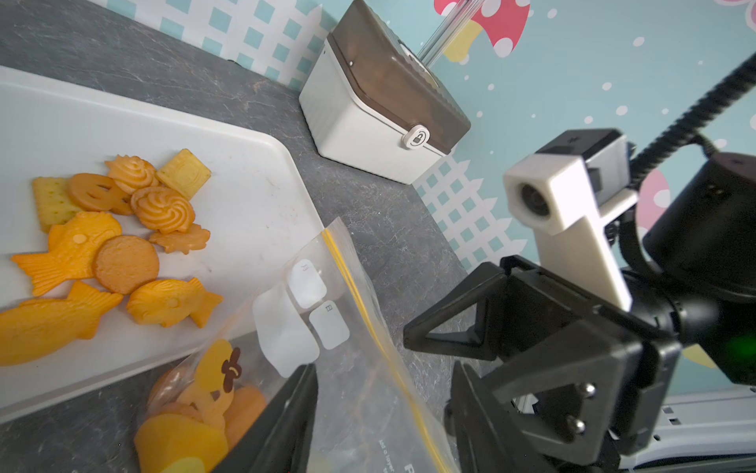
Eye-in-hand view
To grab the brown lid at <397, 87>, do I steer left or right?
right
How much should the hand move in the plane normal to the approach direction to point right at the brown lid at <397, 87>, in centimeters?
Right 2.7 cm, up 8.6 cm.
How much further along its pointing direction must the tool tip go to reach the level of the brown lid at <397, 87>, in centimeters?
Roughly 43.8 cm.
